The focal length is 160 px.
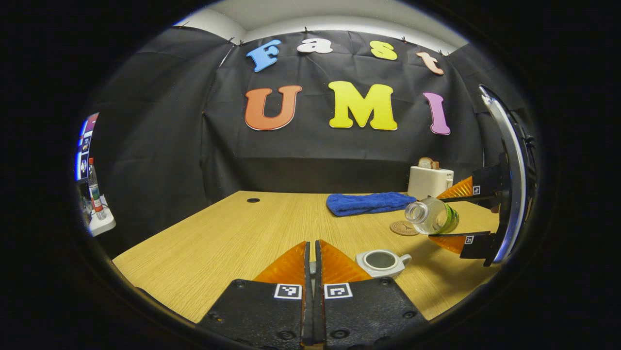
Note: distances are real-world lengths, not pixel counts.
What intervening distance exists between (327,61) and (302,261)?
3.103 ft

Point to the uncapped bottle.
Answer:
[432,217]

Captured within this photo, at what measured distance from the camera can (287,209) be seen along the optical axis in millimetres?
495

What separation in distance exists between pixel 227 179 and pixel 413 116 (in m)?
1.017

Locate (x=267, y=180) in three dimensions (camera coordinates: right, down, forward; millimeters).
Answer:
(-198, 7, 705)

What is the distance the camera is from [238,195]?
644mm

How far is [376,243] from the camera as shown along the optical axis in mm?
279

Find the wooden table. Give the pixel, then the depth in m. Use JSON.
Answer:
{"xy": [218, 243], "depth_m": 0.256}

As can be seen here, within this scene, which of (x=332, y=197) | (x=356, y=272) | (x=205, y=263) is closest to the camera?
(x=356, y=272)

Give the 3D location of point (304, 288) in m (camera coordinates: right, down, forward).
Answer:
(-0.003, 0.074, 0.071)

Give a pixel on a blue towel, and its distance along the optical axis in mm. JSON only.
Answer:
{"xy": [370, 202], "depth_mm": 445}

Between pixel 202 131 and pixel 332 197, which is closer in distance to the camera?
pixel 332 197

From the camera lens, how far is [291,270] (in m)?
0.094

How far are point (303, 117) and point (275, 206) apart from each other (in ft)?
1.495

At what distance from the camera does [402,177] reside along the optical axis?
637 millimetres

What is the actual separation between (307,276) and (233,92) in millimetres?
933

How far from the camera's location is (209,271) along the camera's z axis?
16.7 cm

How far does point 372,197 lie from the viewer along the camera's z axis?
508 millimetres

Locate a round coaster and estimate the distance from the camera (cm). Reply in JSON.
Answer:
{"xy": [403, 228], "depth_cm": 32.0}

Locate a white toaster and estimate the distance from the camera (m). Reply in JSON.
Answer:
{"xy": [429, 181], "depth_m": 0.445}

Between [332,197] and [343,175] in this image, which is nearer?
[332,197]

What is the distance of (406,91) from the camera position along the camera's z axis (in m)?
0.565

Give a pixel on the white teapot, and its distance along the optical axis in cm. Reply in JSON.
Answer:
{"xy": [382, 263], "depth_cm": 15.1}
